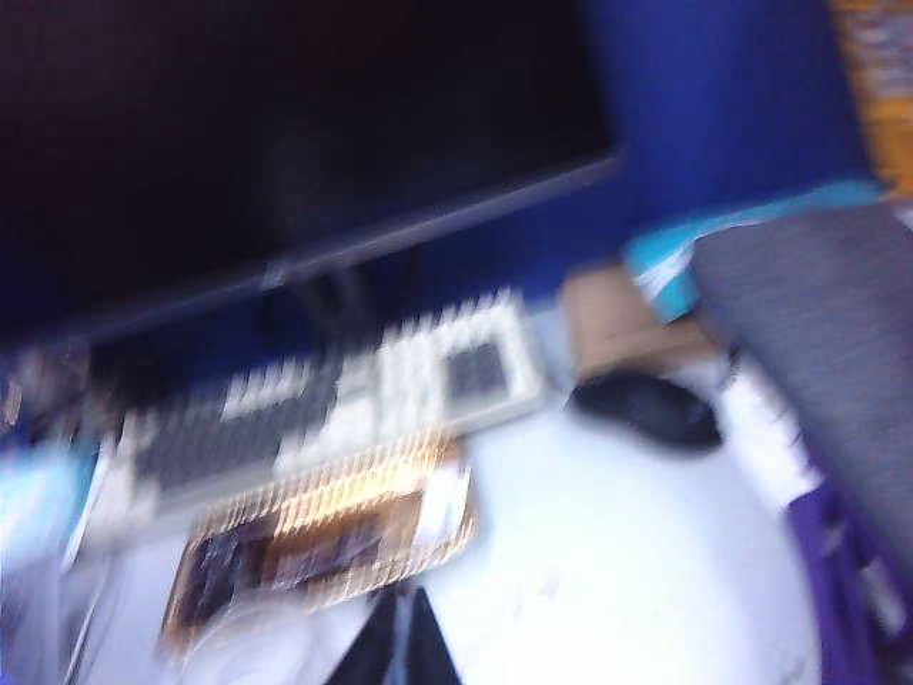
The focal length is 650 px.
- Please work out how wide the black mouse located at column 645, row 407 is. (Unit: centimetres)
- 4.7 centimetres
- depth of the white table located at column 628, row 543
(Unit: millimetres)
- 417 millimetres
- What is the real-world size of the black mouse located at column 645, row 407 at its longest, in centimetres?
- 11.4 centimetres
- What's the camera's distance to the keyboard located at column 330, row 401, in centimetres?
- 61.2 centimetres
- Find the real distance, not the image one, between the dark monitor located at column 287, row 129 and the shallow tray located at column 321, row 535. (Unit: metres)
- 0.310 metres
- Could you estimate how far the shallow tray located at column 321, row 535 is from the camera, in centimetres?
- 49.0 centimetres
